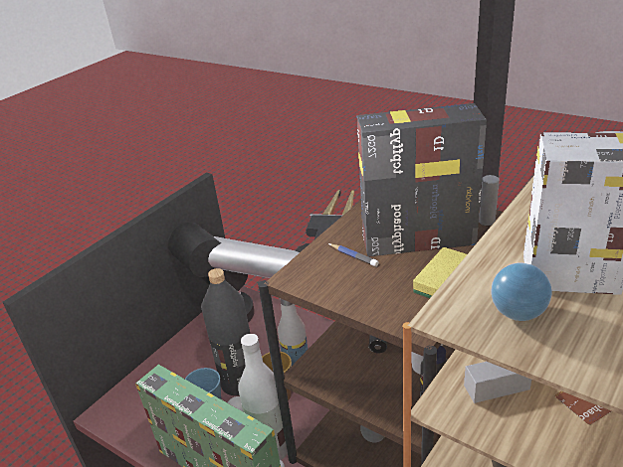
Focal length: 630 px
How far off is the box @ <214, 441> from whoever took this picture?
108 cm
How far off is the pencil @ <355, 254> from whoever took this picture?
101 cm
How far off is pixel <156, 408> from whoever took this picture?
117 cm
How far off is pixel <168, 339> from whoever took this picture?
159 cm
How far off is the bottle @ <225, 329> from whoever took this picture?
127 cm
